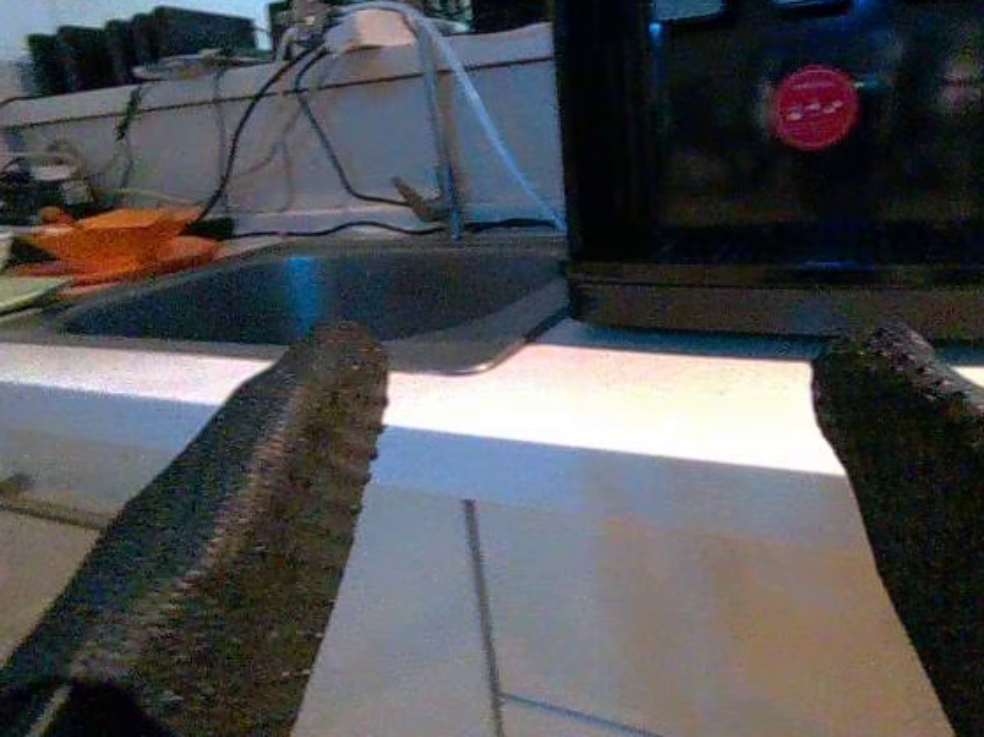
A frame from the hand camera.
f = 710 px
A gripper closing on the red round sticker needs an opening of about 2 in.
